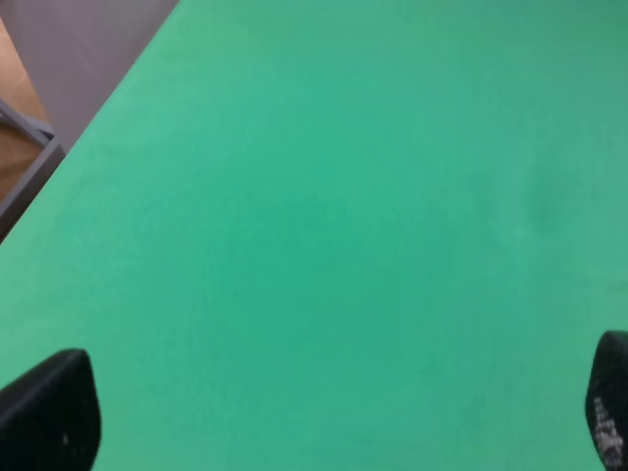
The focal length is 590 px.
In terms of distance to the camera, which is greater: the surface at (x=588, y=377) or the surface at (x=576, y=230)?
The surface at (x=576, y=230).
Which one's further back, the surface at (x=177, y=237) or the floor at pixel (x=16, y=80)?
The floor at pixel (x=16, y=80).
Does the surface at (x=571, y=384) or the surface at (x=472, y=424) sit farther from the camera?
The surface at (x=472, y=424).
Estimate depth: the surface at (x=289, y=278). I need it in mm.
~384 mm.
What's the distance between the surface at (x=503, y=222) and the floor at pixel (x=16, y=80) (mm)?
~1131 mm.
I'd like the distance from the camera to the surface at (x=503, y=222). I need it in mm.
~413 mm.
